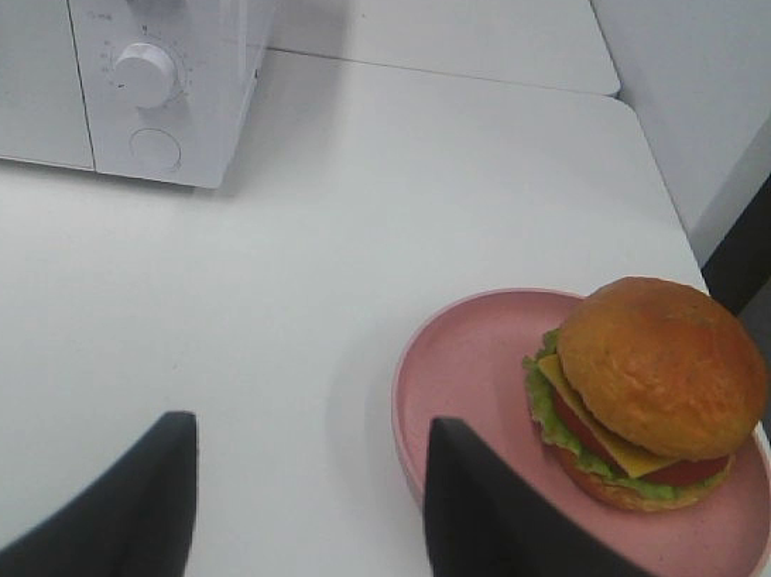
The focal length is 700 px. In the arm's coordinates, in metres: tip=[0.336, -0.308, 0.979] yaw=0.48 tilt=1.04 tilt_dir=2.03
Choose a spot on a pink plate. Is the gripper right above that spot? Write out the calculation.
Pink plate: at (476, 377)
Spot straight below the gripper: below the image
Gap right in the image ≈ 0.110 m
Gap up in the image ≈ 0.165 m
Image right, in the arm's axes = (cos(yaw), sin(yaw)) = (cos(0.48), sin(0.48)) = (0.887, 0.462)
Image up, in the arm's axes = (-sin(yaw), cos(yaw)) = (-0.462, 0.887)
Move = gap right × image right + gap up × image up = 0.110 × (0.887, 0.462) + 0.165 × (-0.462, 0.887) = (0.021, 0.197) m
Target = tip + move = (0.336, -0.308) + (0.021, 0.197) = (0.357, -0.111) m
Distance to move = √(0.021² + 0.197²) = 0.198 m
Lined up (within 0.02 m)? 0.198 ≥ 0.02, so no
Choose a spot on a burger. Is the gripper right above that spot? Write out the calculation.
Burger: at (660, 371)
Spot straight below the gripper: below the image
Gap right in the image ≈ 0.172 m
Gap up in the image ≈ 0.122 m
Image right, in the arm's axes = (cos(yaw), sin(yaw)) = (cos(0.48), sin(0.48)) = (0.887, 0.462)
Image up, in the arm's axes = (-sin(yaw), cos(yaw)) = (-0.462, 0.887)
Move = gap right × image right + gap up × image up = 0.172 × (0.887, 0.462) + 0.122 × (-0.462, 0.887) = (0.096, 0.188) m
Target = tip + move = (0.336, -0.308) + (0.096, 0.188) = (0.432, -0.120) m
Distance to move = √(0.096² + 0.188²) = 0.211 m
Lined up (within 0.02 m)? 0.211 ≥ 0.02, so no
